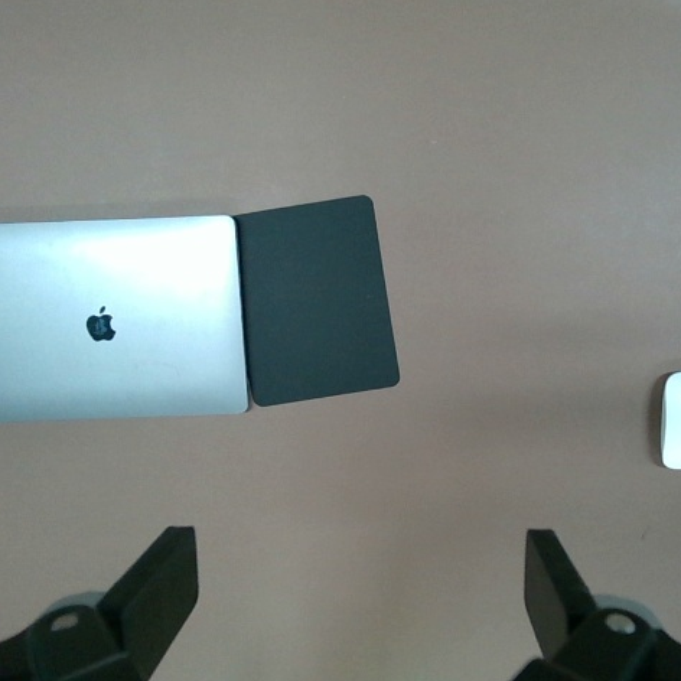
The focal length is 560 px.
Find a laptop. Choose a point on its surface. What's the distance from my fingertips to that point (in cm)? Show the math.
Where the fingertips would meet: at (360, 558), depth ≈ 16.4 cm
Laptop: at (88, 319), depth ≈ 58.7 cm
Ahead = object depth − fingertip depth = 58.7 − 16.4 = 42.3 cm
Right of the fingertips ≈ -31.4 cm
Down from the fingertips ≈ -9.1 cm
Distance = √(ahead² + right² + down²) = √(42.3² + (-31.4)² + (-9.1)²) = 53.5 cm
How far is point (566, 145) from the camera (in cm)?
59.2
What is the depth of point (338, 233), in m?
0.59
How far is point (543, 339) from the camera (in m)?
0.62
